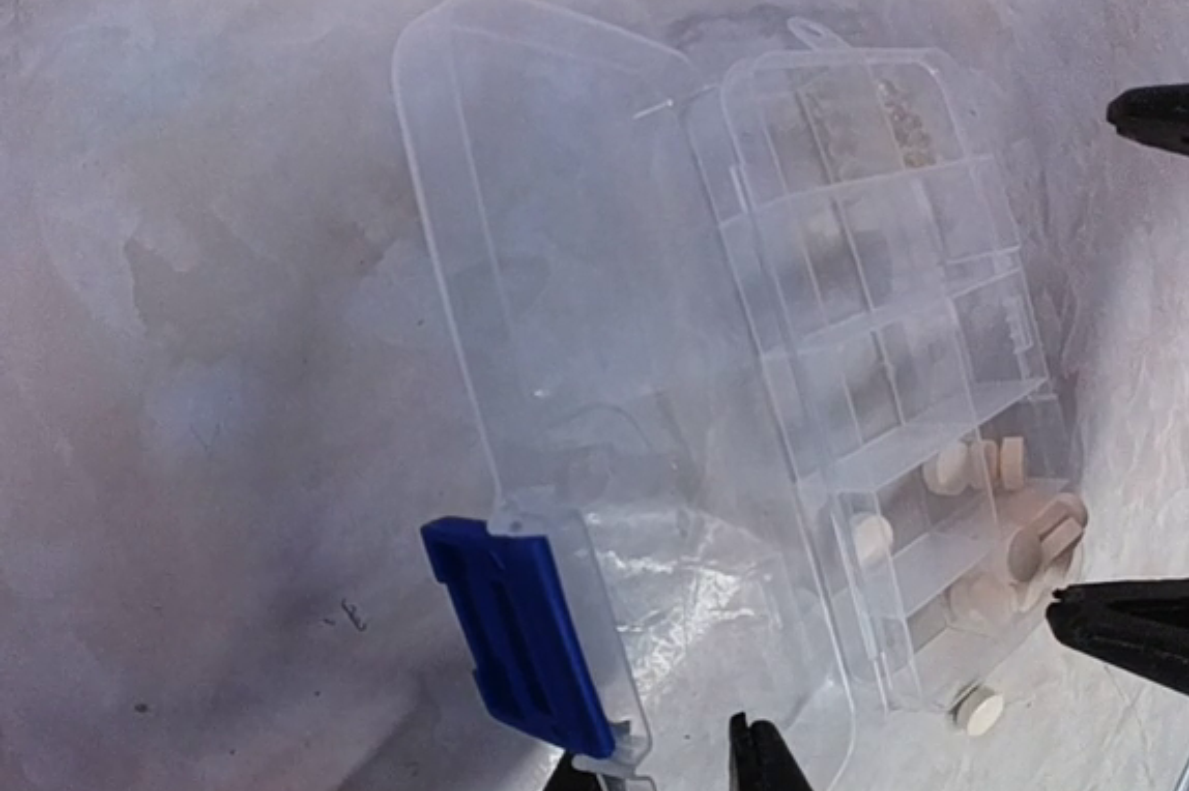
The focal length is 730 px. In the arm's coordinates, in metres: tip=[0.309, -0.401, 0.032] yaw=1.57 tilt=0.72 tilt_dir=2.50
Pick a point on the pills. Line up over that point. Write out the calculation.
Pills: pixel (955, 464)
Spot straight below the gripper: (612, 708)
Gap right in the picture ≈ 0.084 m
Gap up in the picture ≈ 0.039 m
Picture right, in the arm's axes = (cos(yaw), sin(yaw)) = (cos(1.57), sin(1.57)) = (0.001, 1.000)
Picture up, in the arm's axes = (-sin(yaw), cos(yaw)) = (-1.000, 0.001)
Move = gap right · picture right + gap up · picture up = 0.084 · (0.001, 1.000) + 0.039 · (-1.000, 0.001) = (-0.039, 0.084) m
Goal = tip + move = (0.309, -0.401) + (-0.039, 0.084) = (0.270, -0.317) m
Distance to move = √((-0.039)² + 0.084²) = 0.093 m
Lined up before the move (within 0.02 m)? 0.093 ≥ 0.02, so no
